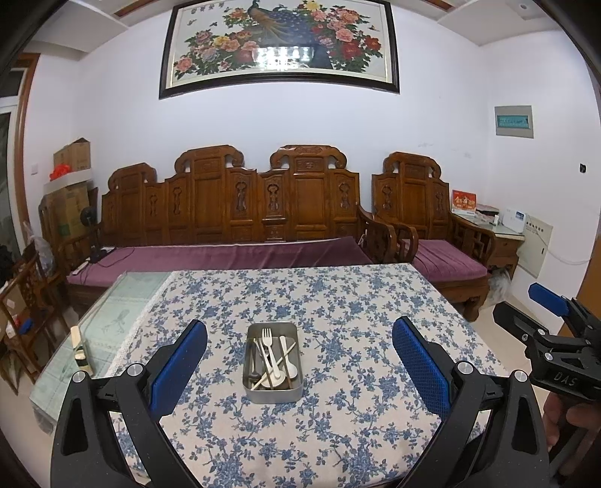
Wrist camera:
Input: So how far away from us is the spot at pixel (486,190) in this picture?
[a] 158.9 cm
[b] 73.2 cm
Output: [a] 158.9 cm
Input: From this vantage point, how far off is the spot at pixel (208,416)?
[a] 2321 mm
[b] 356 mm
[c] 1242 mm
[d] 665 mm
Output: [b] 356 mm
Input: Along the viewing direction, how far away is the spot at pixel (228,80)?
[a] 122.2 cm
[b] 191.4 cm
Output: [a] 122.2 cm
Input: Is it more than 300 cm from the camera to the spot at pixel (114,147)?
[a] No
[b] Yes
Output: [a] No
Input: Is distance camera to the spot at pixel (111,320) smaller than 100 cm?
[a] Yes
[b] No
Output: [a] Yes
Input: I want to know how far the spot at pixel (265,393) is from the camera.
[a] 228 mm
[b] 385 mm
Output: [b] 385 mm
